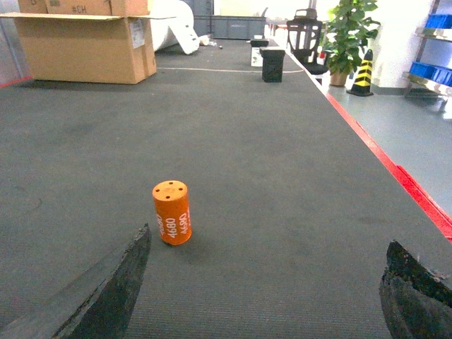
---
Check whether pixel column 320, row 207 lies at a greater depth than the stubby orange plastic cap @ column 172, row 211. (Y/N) Y.
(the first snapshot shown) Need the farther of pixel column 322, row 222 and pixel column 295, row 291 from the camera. Pixel column 322, row 222.
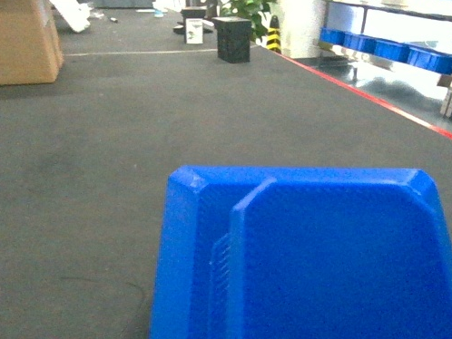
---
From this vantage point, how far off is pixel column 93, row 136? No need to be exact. 72 centimeters.
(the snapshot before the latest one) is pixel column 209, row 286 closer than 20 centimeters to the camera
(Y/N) N.
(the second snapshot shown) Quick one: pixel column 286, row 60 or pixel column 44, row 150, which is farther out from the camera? Pixel column 286, row 60.
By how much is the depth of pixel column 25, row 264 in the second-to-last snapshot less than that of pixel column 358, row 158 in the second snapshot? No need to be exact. 28 centimeters.
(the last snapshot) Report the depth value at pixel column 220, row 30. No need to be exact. 127 centimeters.
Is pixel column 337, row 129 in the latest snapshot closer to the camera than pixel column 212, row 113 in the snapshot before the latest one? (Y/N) Y.
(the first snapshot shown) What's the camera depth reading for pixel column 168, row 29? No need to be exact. 185 centimeters.
